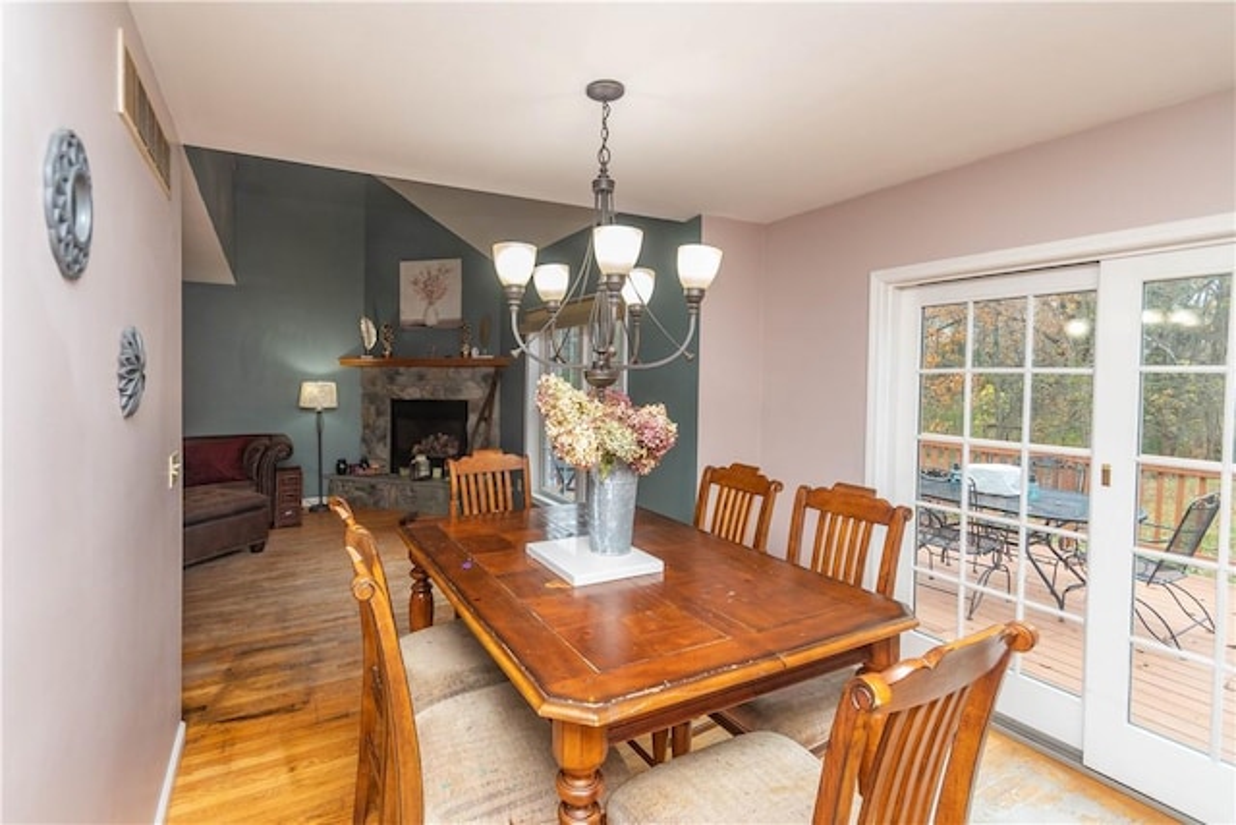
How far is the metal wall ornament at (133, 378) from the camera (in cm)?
148.7
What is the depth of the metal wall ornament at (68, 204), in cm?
104.9
